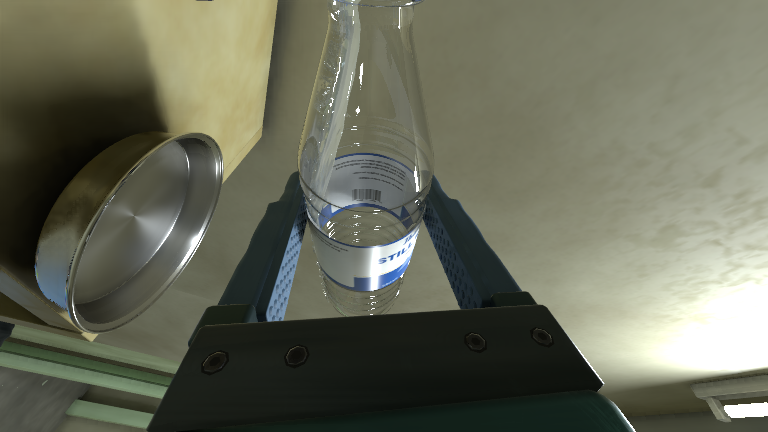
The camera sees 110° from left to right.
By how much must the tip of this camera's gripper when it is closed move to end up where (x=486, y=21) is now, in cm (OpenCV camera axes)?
(10.3, -15.3, 7.5)

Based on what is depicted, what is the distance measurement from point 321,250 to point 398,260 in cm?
4.1

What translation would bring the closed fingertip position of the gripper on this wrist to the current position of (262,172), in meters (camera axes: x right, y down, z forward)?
(-0.169, -0.045, 0.240)

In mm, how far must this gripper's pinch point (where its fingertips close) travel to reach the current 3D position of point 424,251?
351

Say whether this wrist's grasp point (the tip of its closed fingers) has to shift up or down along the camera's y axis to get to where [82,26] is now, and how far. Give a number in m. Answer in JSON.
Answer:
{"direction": "up", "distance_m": 0.047}

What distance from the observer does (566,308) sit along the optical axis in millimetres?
576

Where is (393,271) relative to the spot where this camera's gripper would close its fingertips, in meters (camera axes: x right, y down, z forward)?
(0.018, 0.051, -0.015)

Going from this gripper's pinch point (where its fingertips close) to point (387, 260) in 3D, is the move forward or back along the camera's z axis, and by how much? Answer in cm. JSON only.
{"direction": "back", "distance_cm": 3.0}

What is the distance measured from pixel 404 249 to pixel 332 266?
0.04 metres

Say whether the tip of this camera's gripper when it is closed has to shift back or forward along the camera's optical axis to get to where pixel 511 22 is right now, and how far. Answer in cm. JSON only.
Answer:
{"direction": "forward", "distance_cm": 7.3}

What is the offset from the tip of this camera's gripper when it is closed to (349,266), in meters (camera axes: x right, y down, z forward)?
(-0.005, 0.045, -0.029)

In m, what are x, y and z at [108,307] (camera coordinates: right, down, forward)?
(-0.144, 0.048, 0.143)

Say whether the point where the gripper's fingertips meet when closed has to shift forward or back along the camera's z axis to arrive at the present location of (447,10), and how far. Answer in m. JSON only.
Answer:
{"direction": "forward", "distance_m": 0.073}

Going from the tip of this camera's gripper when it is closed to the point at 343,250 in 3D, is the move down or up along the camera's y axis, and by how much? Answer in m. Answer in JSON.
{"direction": "down", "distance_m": 0.036}

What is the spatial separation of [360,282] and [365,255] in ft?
0.10

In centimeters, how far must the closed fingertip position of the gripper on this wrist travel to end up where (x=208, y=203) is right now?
11.9

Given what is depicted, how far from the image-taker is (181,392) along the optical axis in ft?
0.16

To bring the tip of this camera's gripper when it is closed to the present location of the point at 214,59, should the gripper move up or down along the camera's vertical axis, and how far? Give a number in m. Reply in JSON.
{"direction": "up", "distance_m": 0.084}

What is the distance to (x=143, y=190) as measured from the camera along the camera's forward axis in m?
0.14

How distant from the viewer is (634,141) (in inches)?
11.89
